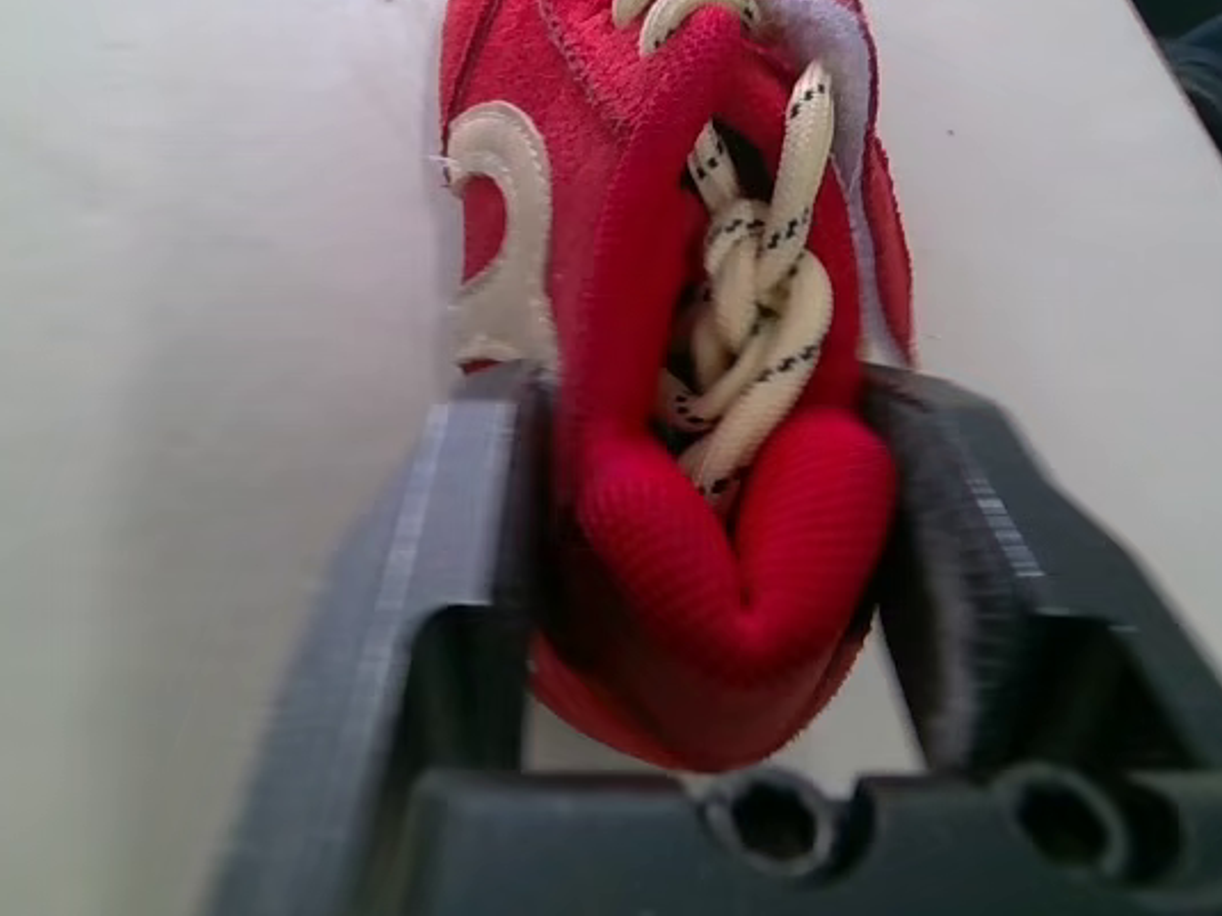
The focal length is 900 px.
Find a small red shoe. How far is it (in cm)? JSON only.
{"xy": [668, 161], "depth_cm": 8.9}
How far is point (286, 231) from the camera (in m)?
0.134
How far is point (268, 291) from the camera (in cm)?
12.9
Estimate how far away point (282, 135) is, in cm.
14.2
